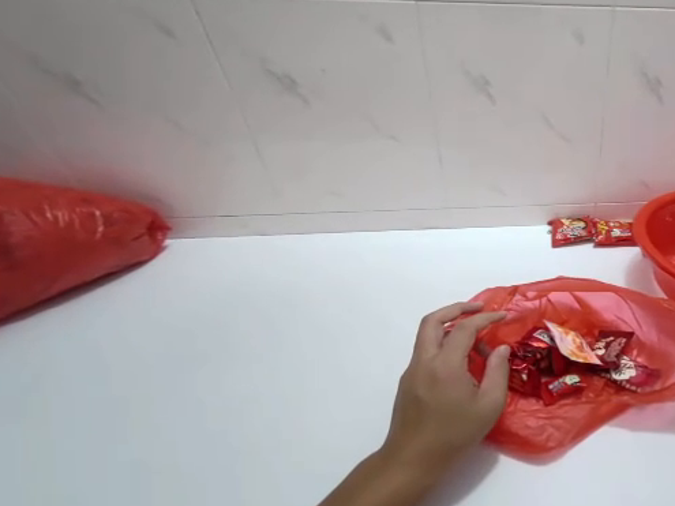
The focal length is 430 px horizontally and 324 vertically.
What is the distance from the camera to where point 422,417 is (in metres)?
0.357

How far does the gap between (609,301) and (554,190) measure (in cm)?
28.5

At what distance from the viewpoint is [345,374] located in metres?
0.651

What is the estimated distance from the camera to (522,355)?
44.2 centimetres

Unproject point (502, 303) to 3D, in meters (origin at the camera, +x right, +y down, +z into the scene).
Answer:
(0.148, 0.074, 0.431)

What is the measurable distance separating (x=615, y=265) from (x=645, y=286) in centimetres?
6.9

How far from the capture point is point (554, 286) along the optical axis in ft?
1.457

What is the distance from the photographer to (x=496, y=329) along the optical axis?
516mm

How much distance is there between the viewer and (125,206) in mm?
820

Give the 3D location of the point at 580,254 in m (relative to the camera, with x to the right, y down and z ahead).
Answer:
(0.344, 0.021, 0.617)

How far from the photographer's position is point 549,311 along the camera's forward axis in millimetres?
506

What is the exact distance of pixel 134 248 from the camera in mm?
860

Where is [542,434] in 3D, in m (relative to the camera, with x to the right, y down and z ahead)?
(0.161, 0.209, 0.375)

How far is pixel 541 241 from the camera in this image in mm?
672
